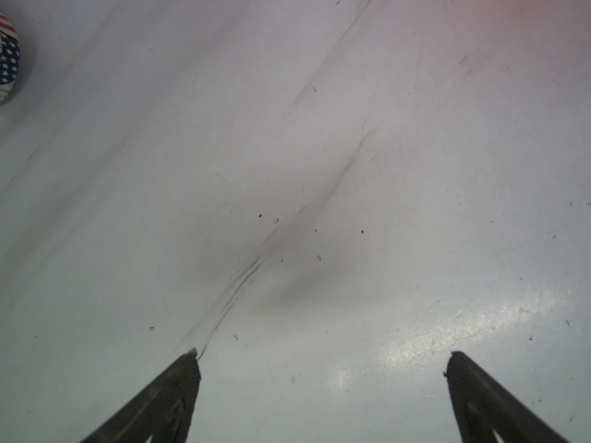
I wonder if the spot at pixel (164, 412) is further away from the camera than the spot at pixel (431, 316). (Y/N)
N
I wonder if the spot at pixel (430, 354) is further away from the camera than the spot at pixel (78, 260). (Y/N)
N
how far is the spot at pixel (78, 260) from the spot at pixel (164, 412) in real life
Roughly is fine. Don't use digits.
fourteen centimetres
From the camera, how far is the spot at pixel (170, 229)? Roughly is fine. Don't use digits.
seventeen centimetres
